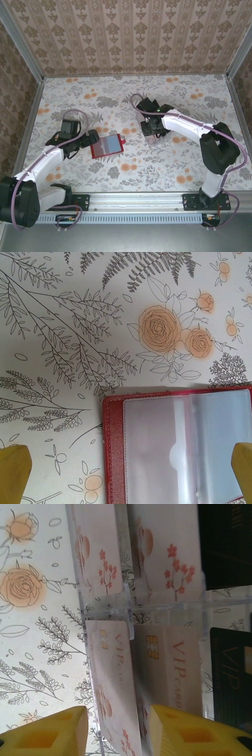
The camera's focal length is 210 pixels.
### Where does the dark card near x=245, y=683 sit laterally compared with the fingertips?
5.0cm to the right

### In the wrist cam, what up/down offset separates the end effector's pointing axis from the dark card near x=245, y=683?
1.9cm up

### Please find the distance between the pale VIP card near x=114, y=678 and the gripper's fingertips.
3.0cm

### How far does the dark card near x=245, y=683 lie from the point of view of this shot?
8.3cm

